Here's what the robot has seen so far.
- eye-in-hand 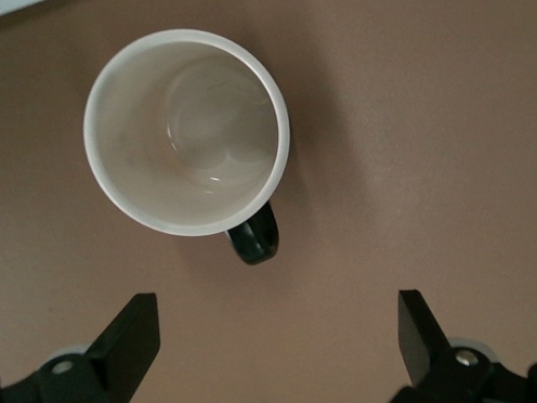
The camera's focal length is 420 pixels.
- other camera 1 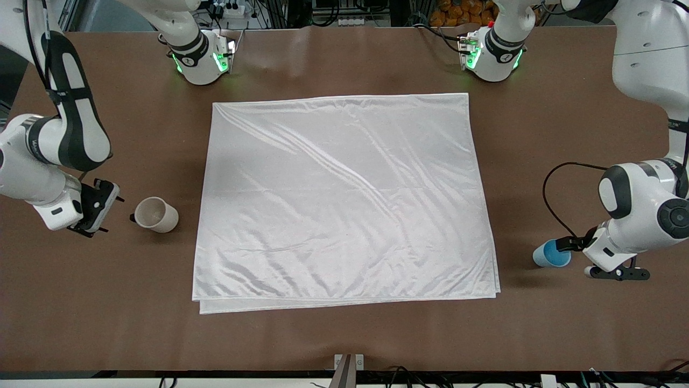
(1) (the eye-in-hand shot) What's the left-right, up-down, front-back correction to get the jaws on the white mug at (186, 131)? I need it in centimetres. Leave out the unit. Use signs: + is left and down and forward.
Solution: [+6.7, -5.6, +12.1]
